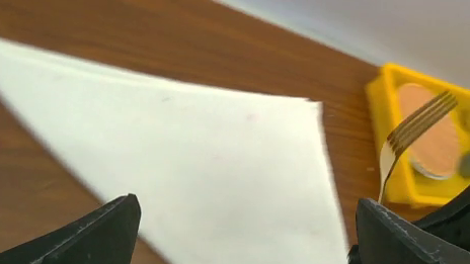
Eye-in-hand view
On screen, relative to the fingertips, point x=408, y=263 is lower.
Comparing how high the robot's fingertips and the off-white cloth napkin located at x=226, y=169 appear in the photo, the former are lower.
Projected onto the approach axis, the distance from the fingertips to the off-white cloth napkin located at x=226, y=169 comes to 0.234 m.
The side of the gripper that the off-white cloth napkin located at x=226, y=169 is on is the left.
